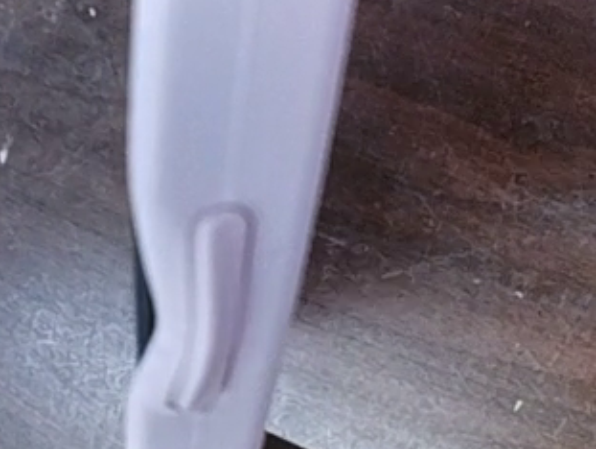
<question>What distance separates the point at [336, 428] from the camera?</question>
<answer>6.5 in</answer>
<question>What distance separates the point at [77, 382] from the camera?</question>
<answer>7.5 in</answer>
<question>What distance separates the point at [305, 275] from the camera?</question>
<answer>6.3 in</answer>
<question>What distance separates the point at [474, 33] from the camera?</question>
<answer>5.3 in</answer>
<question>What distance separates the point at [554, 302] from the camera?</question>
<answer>5.6 in</answer>
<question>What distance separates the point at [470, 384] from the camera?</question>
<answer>6.0 in</answer>
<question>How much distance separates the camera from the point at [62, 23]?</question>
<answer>6.5 in</answer>
